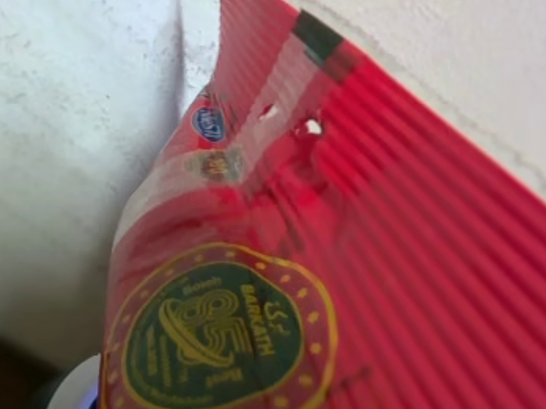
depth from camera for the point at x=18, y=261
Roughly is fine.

Roughly 17 centimeters.

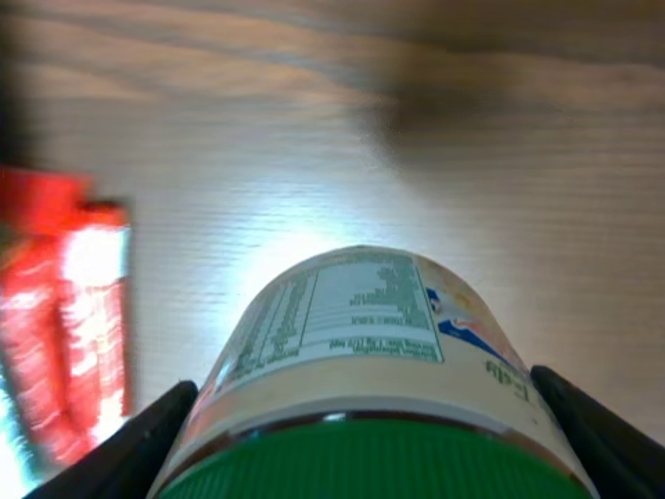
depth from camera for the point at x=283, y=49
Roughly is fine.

Roughly 18 centimeters.

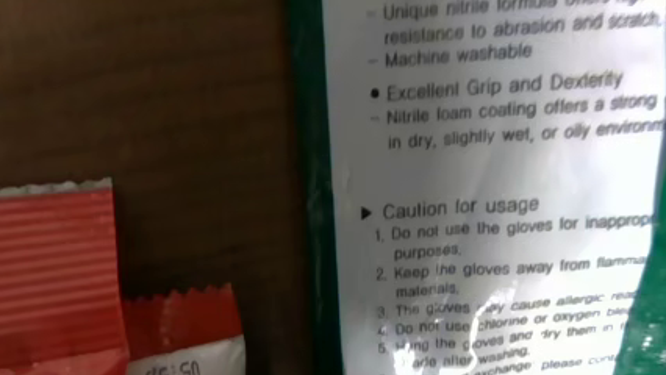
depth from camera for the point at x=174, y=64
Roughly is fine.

Roughly 8 centimeters.

